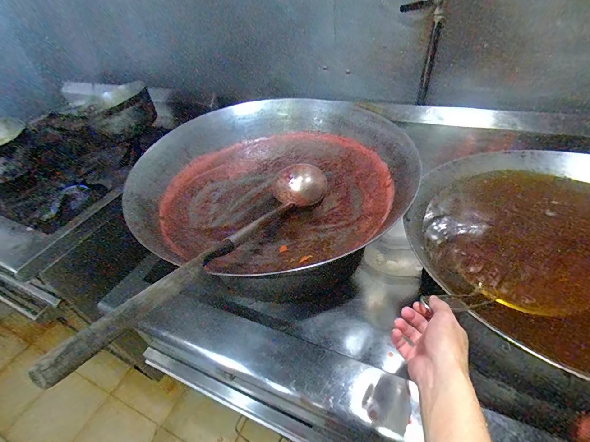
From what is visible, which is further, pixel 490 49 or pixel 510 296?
pixel 490 49

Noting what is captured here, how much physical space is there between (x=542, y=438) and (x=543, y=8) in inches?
34.52

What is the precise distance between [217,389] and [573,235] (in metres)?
0.87

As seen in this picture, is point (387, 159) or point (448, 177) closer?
point (448, 177)

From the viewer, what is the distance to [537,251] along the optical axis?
56.6cm

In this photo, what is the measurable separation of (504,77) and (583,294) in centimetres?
60.1

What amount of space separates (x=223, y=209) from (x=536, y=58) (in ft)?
2.95

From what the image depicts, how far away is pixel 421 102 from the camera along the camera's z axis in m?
0.91

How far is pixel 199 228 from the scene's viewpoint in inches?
31.54

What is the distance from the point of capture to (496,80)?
827 mm

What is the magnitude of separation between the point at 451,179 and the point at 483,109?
309 millimetres

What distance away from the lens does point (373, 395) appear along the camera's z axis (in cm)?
51.3

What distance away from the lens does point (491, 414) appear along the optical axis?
0.48 meters

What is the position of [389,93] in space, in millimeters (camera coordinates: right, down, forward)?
(314, -425, 1026)

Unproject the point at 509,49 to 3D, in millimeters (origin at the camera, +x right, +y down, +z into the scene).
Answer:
(543, -435, 780)

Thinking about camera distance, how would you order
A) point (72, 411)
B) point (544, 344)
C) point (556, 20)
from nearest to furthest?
point (544, 344) < point (556, 20) < point (72, 411)

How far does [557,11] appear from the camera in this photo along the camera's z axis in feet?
2.31

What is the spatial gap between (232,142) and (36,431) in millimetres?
1331

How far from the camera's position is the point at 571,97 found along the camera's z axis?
2.537 feet

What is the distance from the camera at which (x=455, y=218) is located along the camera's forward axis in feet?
2.08

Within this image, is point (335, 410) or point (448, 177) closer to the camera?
point (335, 410)

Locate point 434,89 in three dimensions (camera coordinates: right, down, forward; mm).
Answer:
(399, -376, 880)

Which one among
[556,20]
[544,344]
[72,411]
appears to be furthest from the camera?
[72,411]
